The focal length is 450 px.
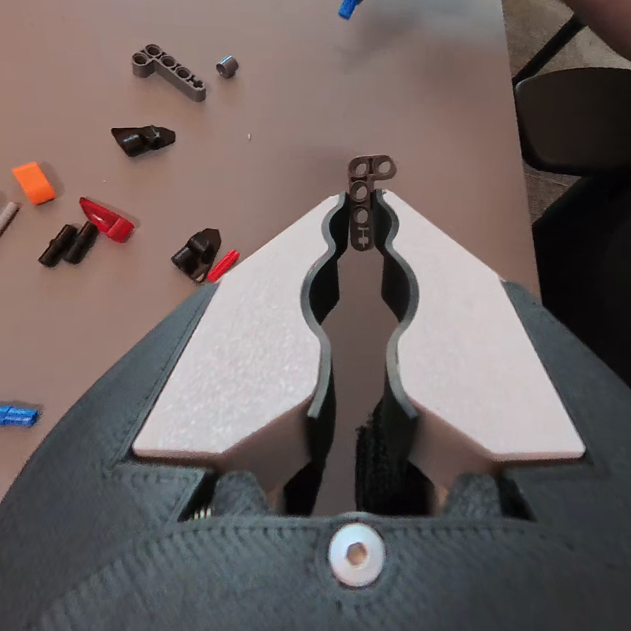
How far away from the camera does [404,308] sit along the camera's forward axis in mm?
99

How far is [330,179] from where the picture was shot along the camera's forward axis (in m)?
0.211

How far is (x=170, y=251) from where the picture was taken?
18.3 cm

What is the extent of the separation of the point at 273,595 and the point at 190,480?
2.0 cm

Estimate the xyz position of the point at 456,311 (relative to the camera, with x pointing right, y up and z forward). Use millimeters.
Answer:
(28, 2, 86)

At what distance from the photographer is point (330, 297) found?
0.109m

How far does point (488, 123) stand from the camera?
250 millimetres

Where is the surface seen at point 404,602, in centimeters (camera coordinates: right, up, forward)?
(1.0, -2.8, 5.0)

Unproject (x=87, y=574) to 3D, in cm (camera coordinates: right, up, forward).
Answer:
(-2.5, -2.8, 5.9)

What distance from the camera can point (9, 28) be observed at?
18.4cm

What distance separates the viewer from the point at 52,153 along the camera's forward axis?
0.179 m

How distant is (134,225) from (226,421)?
0.134 m

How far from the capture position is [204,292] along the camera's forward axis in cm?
9.6

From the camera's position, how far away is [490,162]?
243 millimetres
